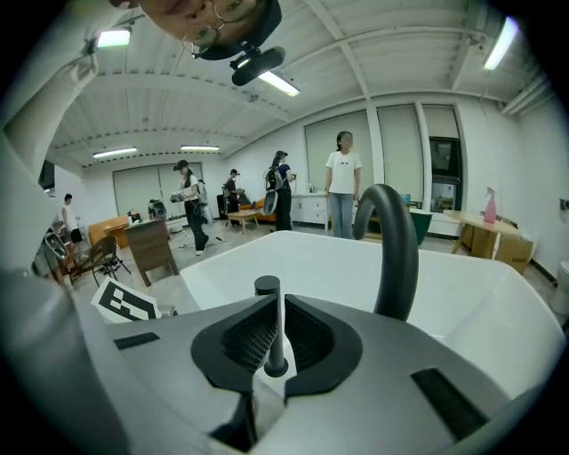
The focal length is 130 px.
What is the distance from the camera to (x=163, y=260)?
4.132 ft

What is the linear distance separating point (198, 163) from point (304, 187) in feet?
13.520

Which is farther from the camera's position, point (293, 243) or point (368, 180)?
point (368, 180)

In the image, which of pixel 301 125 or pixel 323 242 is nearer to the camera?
pixel 323 242

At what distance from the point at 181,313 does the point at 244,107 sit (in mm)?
3571

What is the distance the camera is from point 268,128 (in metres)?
3.180

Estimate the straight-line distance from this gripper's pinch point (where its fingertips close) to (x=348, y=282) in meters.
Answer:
0.736

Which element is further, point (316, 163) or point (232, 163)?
point (232, 163)

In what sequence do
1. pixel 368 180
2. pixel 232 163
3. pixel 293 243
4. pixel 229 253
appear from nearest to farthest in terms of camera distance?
pixel 229 253, pixel 293 243, pixel 368 180, pixel 232 163

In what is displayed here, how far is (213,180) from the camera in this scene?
15.800ft

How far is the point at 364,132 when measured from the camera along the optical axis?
84.97 inches

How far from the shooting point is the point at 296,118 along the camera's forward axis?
2.639 m

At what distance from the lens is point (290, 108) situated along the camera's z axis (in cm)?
250.2

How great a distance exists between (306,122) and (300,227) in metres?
2.578

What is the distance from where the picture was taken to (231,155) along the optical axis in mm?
4639

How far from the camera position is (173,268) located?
136.3cm

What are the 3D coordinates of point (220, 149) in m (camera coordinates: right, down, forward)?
(-2.397, -2.924, 4.371)

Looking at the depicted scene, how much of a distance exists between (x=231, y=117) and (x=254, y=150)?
54.69 inches

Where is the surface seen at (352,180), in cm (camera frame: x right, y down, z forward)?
(86.2, -59.0, 154.3)

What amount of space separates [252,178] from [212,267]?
412.7 centimetres

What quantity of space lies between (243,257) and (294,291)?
437 millimetres

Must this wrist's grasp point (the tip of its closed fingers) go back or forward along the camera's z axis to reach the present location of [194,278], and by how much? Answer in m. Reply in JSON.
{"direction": "forward", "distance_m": 0.358}

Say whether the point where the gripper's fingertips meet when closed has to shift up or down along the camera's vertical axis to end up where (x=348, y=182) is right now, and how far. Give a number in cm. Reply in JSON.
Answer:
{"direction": "up", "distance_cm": 61.5}

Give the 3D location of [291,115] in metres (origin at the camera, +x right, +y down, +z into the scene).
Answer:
(0.170, -2.673, 2.682)

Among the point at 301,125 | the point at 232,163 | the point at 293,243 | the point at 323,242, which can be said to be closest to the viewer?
the point at 323,242

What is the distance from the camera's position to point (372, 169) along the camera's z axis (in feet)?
7.475

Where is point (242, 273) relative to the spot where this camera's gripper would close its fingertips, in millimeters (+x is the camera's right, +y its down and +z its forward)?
(-220, 195, 588)
